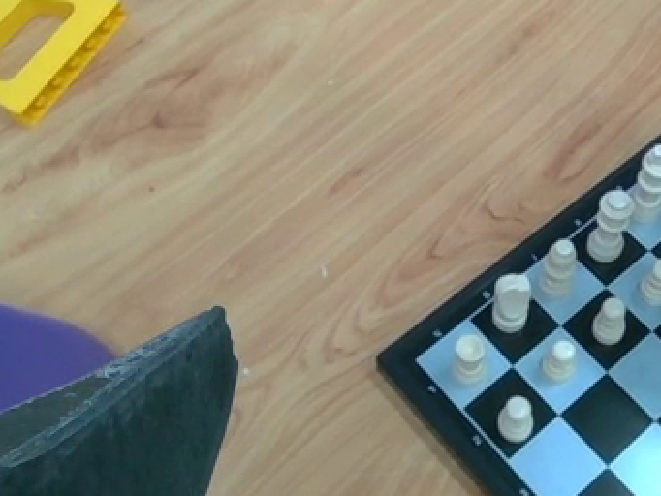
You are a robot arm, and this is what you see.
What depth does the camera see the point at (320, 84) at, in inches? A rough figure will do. 20 inches
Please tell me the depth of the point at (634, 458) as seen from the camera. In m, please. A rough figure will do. 0.36 meters
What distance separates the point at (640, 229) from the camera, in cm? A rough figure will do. 41 centimeters
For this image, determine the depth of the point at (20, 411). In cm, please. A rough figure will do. 10 centimeters
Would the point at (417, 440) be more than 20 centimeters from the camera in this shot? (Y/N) Y
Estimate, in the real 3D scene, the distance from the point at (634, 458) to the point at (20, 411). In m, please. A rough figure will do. 0.32 meters
